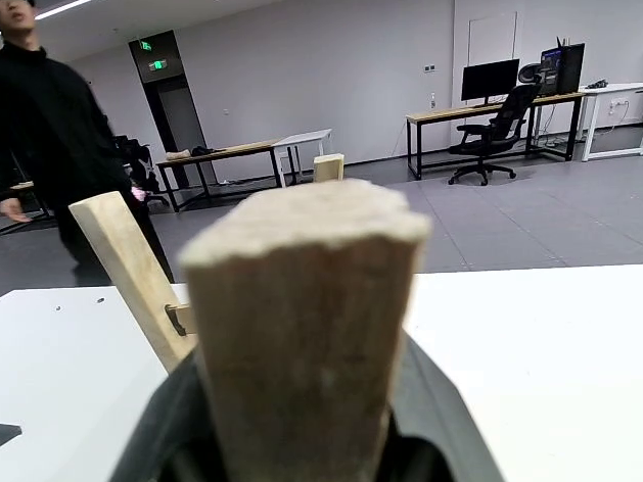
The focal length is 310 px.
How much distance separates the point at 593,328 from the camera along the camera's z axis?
285mm

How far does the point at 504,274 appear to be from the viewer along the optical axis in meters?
0.38

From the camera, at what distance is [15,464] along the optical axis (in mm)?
256

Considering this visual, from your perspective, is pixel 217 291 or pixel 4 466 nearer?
pixel 217 291

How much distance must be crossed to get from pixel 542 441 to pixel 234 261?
273mm

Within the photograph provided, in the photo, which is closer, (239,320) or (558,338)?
(239,320)

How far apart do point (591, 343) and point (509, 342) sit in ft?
0.21

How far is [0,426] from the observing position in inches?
11.58

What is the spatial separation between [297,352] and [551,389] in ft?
0.95

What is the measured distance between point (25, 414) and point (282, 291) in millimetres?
447

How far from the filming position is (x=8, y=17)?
0.96m

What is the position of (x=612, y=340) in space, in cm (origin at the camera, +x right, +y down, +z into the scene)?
(25.7, 8.8, 26.9)

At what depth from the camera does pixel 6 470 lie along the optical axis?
25.2cm

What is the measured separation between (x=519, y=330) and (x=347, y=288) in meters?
0.33

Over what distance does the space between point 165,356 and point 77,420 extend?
21.1 cm

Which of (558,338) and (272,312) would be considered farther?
(558,338)

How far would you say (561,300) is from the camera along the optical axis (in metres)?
0.32

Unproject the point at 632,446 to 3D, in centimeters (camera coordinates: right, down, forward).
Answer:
(21.0, 13.8, 19.6)

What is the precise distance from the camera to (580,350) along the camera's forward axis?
0.27 metres

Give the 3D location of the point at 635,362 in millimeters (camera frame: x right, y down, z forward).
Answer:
(257, 99, 247)

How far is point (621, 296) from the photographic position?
0.31m
